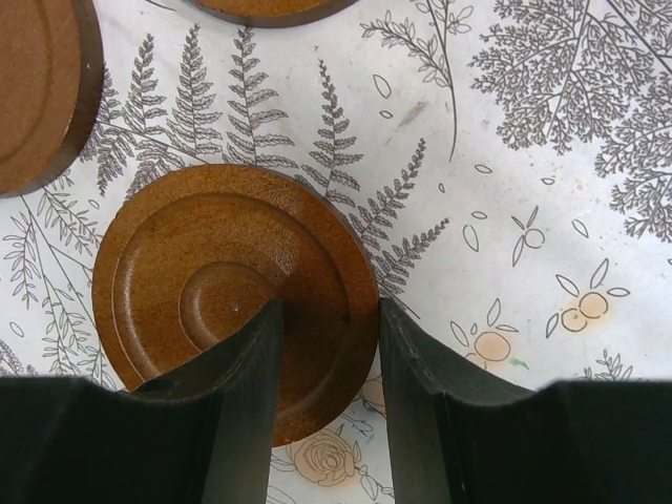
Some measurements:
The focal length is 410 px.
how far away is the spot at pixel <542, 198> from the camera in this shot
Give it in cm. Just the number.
14
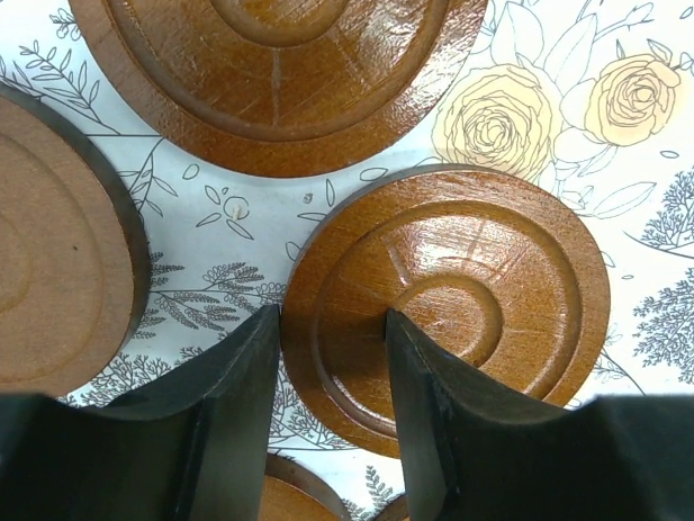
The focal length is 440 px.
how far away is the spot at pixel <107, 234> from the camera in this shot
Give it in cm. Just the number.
13
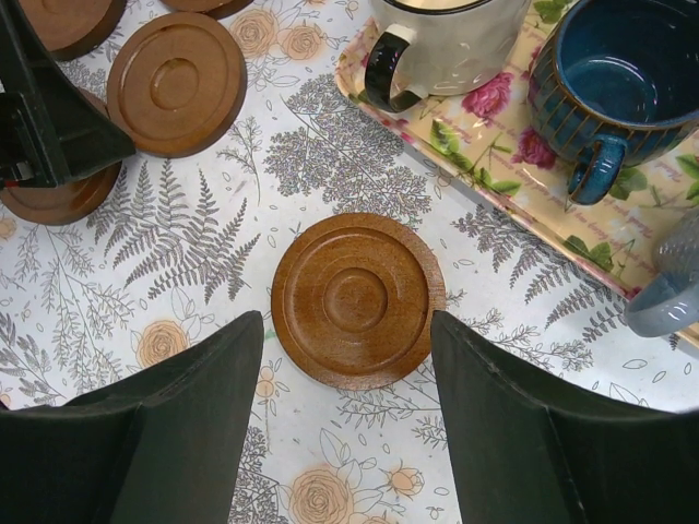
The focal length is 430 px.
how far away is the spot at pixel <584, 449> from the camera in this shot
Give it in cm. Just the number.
5
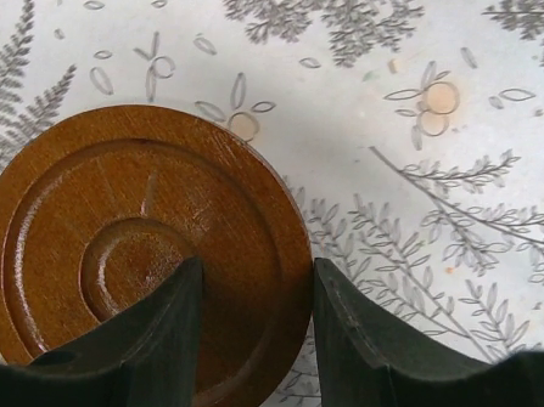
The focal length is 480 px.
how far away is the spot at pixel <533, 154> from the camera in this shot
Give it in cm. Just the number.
14
